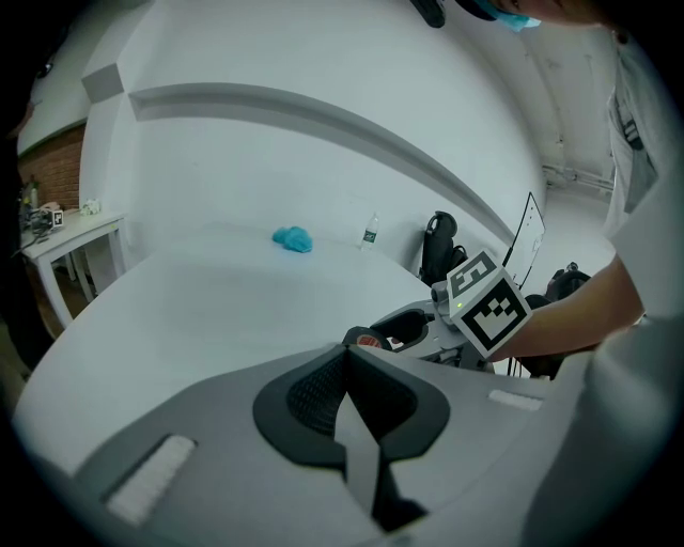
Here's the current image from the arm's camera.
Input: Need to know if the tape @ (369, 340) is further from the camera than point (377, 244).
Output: No
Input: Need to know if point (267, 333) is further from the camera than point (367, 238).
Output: No
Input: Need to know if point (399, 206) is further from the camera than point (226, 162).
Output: Yes
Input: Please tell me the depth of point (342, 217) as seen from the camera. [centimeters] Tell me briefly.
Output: The camera is separated from point (342, 217) by 103.2 centimeters.
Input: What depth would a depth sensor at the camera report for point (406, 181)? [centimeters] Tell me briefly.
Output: Seen from the camera, point (406, 181) lies at a depth of 104.8 centimeters.
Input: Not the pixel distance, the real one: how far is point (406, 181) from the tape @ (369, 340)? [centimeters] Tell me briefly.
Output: The 3D distance between point (406, 181) and the tape @ (369, 340) comes to 119.8 centimeters.
